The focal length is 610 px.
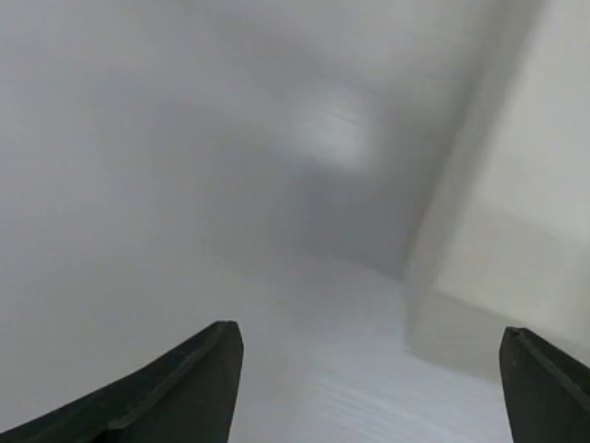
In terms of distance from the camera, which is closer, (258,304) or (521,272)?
(521,272)

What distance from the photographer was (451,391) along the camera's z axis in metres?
0.316

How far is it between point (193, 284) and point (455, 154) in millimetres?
153

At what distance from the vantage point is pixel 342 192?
1.015 ft

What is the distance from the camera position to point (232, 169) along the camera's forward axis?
31.6 cm

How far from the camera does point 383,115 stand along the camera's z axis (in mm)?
301

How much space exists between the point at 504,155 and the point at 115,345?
0.231 m

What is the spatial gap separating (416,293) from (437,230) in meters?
0.035

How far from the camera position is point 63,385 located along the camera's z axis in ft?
1.144

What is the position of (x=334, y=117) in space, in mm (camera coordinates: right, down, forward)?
(20, -52, 305)

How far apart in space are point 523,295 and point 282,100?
0.521 feet

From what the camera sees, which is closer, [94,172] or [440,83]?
[440,83]

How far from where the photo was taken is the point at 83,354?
34.4cm

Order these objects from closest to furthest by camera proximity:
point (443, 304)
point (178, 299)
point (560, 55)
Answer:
point (560, 55) < point (443, 304) < point (178, 299)

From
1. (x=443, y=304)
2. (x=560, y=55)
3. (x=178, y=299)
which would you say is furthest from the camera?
(x=178, y=299)

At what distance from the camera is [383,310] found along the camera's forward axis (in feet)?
1.034

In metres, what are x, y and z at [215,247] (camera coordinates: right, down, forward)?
(-0.041, 0.014, 0.324)

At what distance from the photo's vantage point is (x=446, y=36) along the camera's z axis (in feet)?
0.954

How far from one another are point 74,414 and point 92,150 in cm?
24.9

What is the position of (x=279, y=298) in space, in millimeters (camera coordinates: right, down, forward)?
(-8, 41, 323)

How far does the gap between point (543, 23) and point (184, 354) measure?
24.6 centimetres

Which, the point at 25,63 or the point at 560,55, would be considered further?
the point at 25,63

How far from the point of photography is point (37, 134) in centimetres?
32.9
